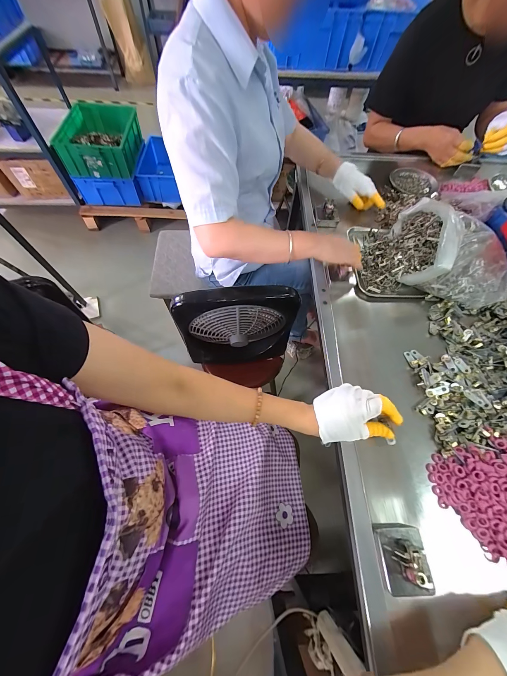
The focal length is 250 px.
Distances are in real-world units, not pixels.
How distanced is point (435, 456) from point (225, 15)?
0.753 metres

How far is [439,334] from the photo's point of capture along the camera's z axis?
485mm

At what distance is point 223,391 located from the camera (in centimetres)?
36.9

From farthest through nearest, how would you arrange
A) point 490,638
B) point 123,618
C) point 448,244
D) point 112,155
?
1. point 112,155
2. point 448,244
3. point 123,618
4. point 490,638

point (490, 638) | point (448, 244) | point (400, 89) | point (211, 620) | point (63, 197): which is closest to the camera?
point (490, 638)

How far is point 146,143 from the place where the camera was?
1.691m

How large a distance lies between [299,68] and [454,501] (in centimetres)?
159.4

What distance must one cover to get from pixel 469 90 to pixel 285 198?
3.064ft

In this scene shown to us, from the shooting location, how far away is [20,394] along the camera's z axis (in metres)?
0.188

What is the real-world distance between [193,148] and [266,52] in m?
0.336

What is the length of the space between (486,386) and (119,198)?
1940mm

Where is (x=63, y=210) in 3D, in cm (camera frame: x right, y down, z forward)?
(-120.6, -81.0, 158.4)

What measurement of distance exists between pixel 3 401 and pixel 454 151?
1.099 metres

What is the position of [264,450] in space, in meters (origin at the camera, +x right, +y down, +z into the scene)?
(0.023, 0.237, 0.524)

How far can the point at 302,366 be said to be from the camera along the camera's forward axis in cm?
127.0

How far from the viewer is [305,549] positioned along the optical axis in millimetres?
480

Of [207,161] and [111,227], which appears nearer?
[207,161]

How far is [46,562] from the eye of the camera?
0.171m

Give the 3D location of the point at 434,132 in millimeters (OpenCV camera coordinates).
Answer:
(556, -633, 768)

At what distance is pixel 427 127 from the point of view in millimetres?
779

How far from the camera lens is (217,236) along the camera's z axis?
43.0cm

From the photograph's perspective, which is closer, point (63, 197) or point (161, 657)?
point (161, 657)
